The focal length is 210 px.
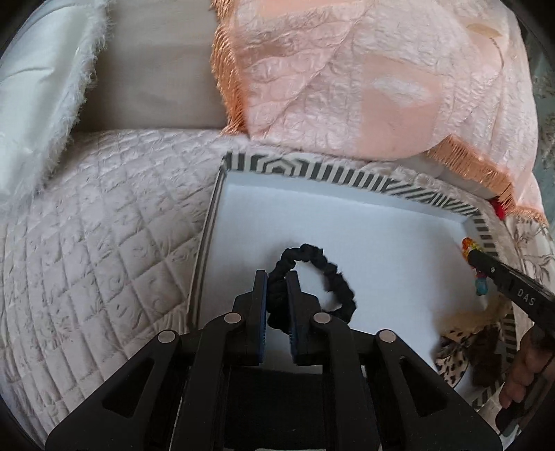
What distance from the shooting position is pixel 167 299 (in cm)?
12.5

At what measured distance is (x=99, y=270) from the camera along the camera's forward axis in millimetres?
125

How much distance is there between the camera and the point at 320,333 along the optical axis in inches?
2.78

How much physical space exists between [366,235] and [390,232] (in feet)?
0.100

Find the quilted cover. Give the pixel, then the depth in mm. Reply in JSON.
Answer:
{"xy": [104, 243], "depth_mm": 138}

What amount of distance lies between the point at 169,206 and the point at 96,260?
8.1cm

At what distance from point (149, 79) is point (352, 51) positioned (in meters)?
0.264

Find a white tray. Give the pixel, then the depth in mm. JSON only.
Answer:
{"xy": [347, 243], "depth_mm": 167}

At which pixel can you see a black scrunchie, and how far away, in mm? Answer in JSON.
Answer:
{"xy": [326, 274], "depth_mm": 144}

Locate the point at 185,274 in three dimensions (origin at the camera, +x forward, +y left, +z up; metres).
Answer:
(0.138, 0.062, -0.033)

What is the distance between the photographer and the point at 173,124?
0.266 metres

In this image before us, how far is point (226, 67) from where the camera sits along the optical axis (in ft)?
0.551

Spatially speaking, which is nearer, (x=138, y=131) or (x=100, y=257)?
(x=100, y=257)

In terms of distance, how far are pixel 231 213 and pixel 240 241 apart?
26mm

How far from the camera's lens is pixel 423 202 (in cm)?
19.5

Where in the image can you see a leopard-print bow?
[461,350]

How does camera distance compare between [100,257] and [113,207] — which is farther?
[113,207]

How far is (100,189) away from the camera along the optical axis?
16.6cm

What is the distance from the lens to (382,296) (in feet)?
0.476

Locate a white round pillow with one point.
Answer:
(31,97)

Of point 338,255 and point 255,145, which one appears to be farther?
point 255,145

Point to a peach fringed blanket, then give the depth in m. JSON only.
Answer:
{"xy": [364, 76], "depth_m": 0.183}

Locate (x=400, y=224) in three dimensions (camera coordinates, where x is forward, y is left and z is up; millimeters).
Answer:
(192, -128, 3)
